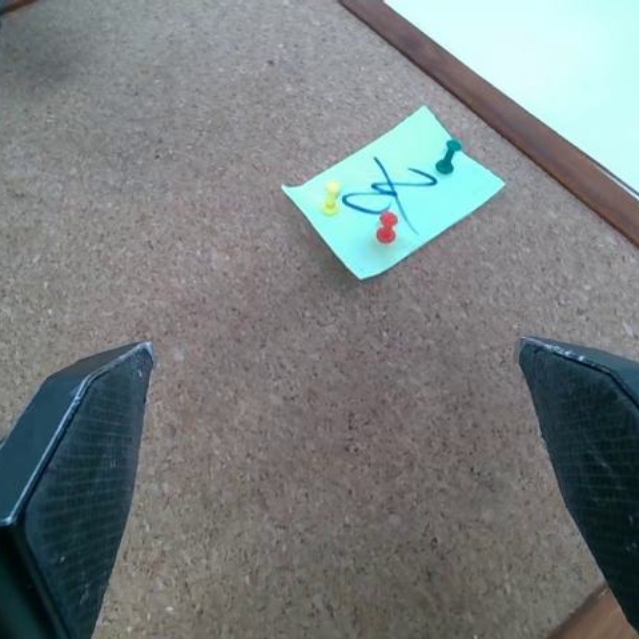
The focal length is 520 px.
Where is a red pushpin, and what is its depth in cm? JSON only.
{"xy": [385, 226], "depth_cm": 20.8}
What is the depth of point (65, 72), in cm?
26.0
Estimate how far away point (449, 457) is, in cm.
17.2
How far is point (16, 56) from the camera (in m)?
0.265
